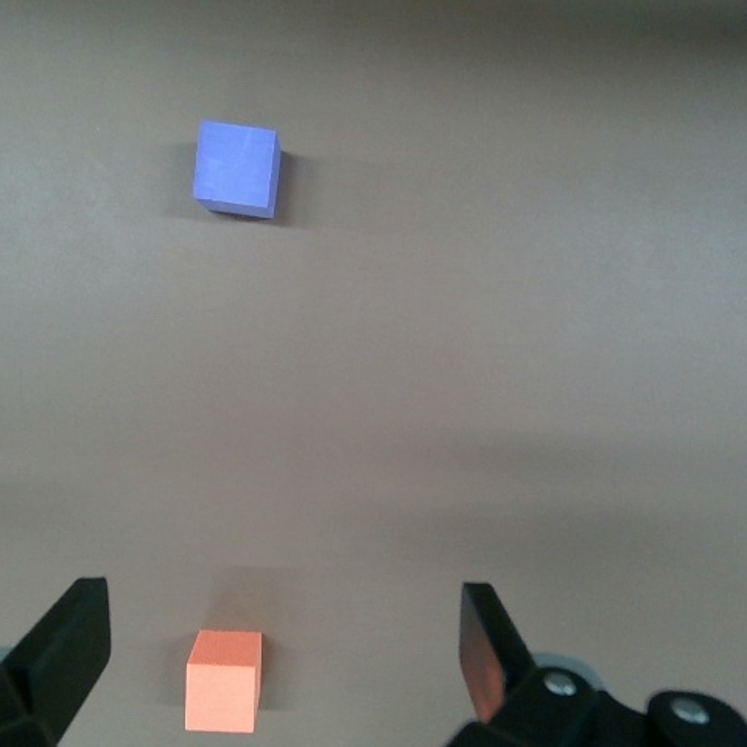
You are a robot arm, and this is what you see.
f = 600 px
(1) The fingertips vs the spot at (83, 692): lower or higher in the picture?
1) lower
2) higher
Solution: 2) higher
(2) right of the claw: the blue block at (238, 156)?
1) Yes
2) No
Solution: 2) No
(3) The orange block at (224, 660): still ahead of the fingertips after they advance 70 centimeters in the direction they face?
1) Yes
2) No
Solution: 2) No
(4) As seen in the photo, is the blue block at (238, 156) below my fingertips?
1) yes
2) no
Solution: 2) no
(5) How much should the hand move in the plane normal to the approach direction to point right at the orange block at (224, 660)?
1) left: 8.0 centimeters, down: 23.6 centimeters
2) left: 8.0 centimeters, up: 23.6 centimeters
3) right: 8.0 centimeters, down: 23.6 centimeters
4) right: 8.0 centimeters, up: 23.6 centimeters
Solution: 1) left: 8.0 centimeters, down: 23.6 centimeters
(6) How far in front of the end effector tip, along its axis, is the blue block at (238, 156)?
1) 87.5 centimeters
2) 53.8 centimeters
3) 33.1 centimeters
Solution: 3) 33.1 centimeters
